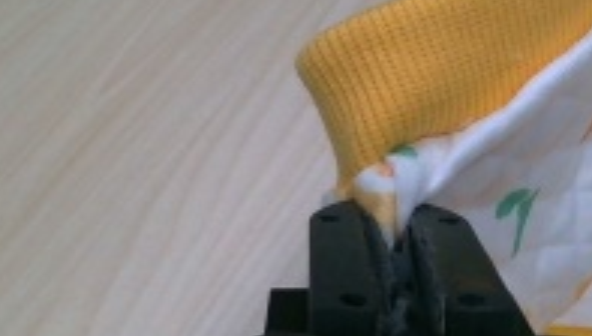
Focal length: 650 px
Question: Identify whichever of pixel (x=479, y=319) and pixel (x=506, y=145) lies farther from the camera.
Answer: pixel (x=506, y=145)

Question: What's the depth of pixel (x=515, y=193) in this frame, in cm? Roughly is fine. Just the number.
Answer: 12

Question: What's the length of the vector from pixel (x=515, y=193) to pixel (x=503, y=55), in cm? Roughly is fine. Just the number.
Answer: 3

